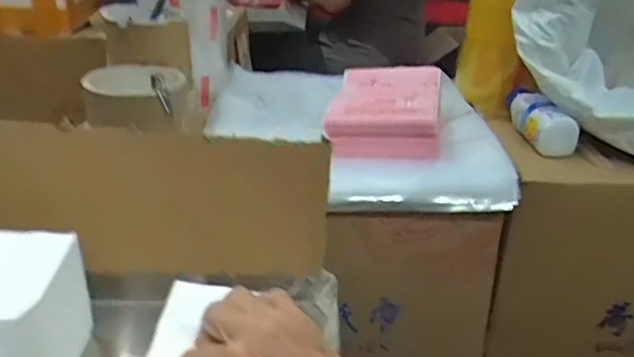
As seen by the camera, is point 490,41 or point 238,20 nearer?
point 490,41

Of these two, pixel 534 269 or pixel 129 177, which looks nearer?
pixel 129 177

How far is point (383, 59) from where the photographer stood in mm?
1742

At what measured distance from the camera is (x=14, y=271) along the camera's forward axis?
39.4 cm

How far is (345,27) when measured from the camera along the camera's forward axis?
5.549 ft

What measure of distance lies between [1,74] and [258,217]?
93.7 centimetres

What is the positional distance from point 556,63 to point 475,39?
167 millimetres

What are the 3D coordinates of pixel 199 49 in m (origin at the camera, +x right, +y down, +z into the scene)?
(-0.156, -0.172, 0.764)

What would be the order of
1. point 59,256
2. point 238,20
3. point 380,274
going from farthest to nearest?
point 238,20
point 380,274
point 59,256

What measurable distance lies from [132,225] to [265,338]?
213mm

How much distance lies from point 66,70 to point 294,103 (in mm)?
640

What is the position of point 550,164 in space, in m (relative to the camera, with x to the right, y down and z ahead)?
(0.257, -0.016, 0.605)

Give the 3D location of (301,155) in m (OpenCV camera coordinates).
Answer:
(-0.012, -0.018, 0.444)

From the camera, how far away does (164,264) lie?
49.5cm

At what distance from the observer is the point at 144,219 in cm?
48.5

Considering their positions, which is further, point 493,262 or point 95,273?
point 493,262

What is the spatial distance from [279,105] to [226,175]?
1.007ft

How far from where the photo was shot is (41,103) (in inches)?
47.35

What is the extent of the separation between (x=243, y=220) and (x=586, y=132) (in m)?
0.406

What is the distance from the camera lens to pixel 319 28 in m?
1.700

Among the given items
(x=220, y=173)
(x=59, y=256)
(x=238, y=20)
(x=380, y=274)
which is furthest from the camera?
(x=238, y=20)

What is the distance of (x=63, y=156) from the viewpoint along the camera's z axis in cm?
47.3

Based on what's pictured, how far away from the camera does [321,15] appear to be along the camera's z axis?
1681 millimetres
